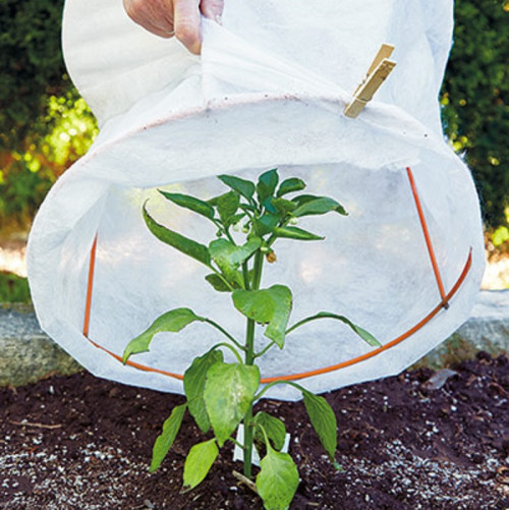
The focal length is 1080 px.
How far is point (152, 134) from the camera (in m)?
1.045
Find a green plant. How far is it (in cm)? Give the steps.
Location: (261, 306)
Endpoints: (248, 181), (267, 508)
Span in the image = sqrt((267 - 248)^2 + (508 - 181)^2) = 328 px
True span: about 34.8 cm
Distance = focal length * true span / span in the image = 1080 * 34.8 / 328 = 114.6 cm
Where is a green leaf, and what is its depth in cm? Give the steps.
Location: (229, 396)
Endpoints: (219, 445), (238, 363)
Span in the image = sqrt((238 - 219)^2 + (445 - 363)^2) = 84 px
True span: about 8.3 cm
Distance = focal length * true span / span in the image = 1080 * 8.3 / 84 = 106.7 cm
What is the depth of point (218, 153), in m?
1.083
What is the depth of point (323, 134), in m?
1.066
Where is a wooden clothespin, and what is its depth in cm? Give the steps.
Location: (372, 80)
Endpoints: (350, 117), (393, 46)
Span in the image = sqrt((393 - 350)^2 + (117 - 46)^2) = 83 px
True span: about 7.8 cm
Distance = focal length * true span / span in the image = 1080 * 7.8 / 83 = 101.5 cm
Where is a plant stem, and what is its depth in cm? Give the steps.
Location: (249, 361)
Endpoints: (247, 477), (258, 251)
Span in the image = sqrt((258 - 247)^2 + (477 - 251)^2) = 226 px
True span: about 25.1 cm
Distance = focal length * true span / span in the image = 1080 * 25.1 / 226 = 119.9 cm
